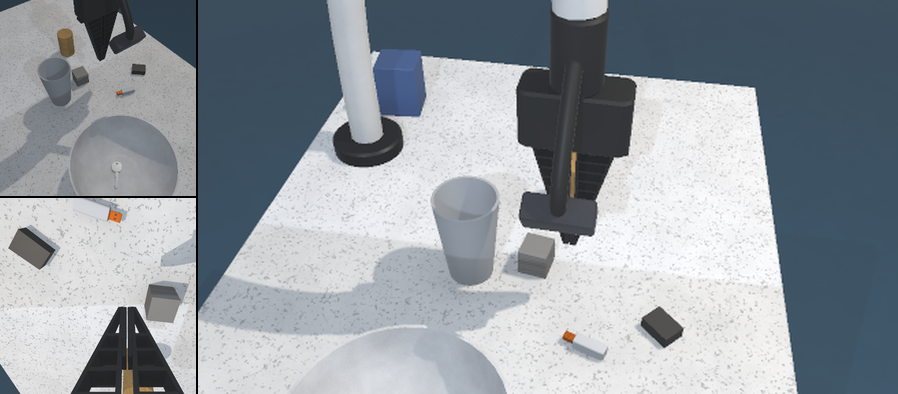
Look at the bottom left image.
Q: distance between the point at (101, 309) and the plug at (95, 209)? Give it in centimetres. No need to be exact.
12 centimetres or so.
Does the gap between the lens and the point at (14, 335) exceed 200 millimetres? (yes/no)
yes
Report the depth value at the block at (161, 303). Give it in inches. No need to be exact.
I'd say 6 inches.
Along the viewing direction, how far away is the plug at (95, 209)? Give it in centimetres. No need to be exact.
The plug at (95, 209) sits about 15 centimetres away.
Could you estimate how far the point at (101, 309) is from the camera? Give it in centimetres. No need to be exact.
22 centimetres, roughly.
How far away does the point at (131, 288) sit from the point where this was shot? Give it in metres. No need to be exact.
It's 0.20 metres away.
